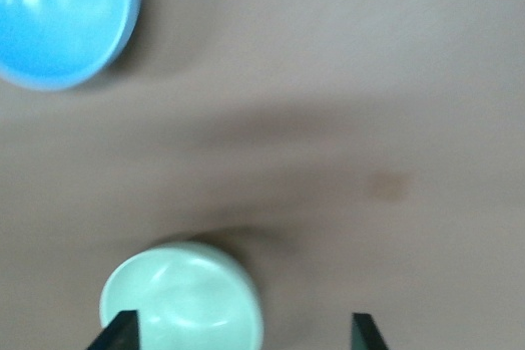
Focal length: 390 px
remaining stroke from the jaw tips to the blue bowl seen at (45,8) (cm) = 16
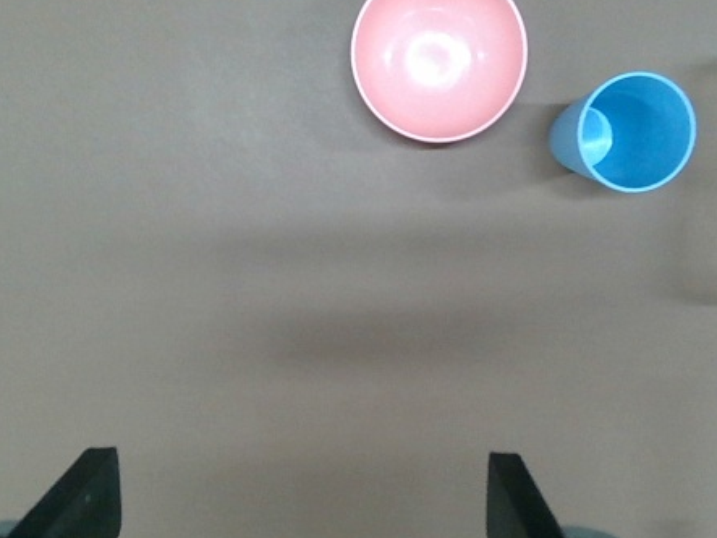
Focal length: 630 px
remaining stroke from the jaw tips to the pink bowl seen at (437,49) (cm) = 38
